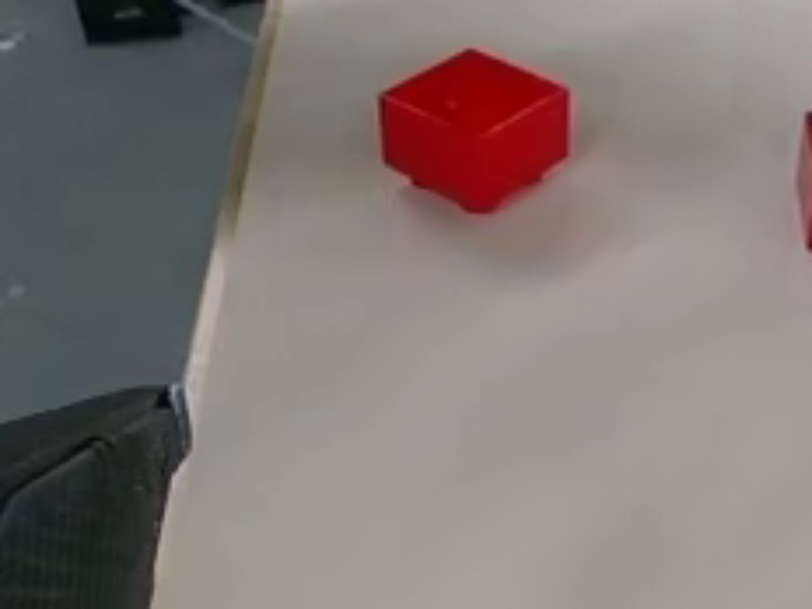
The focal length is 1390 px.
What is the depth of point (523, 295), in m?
0.30
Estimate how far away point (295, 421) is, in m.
0.26
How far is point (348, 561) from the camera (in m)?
0.23
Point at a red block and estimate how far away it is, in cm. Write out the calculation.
Location: (474, 127)
Opposite edges: (389, 89), (555, 166)
Size in the image = sqrt((555 - 389)**2 + (166 - 89)**2) = 183 px
True size ~ 4.2 cm
Depth = focal length * true size / size in the image = 1390 * 4.2 / 183 = 31.9 cm
